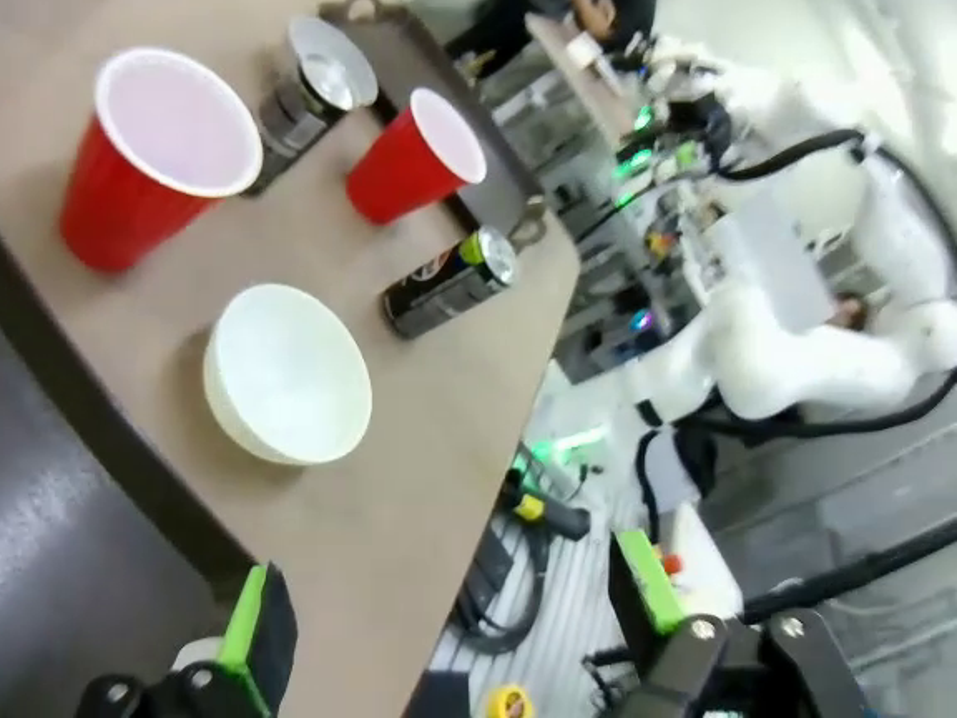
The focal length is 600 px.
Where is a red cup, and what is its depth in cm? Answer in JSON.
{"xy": [427, 153], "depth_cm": 44.8}
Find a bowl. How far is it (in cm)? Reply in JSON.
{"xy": [286, 378], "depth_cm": 34.9}
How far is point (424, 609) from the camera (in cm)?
39.8
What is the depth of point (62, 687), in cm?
20.9
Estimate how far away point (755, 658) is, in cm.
7.8
